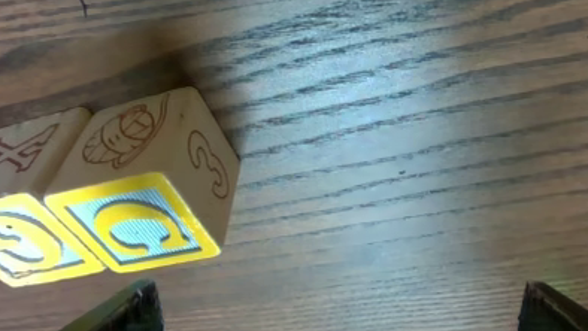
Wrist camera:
the yellow-framed block at 127,215 distance along gripper axis ... 0.016m.
Cam view up-or-down from the tool axis for the yellow-framed block at 127,215 ... Up.
the yellow-framed block at 127,215 offset from gripper (L/R) ... Left by 0.046m.
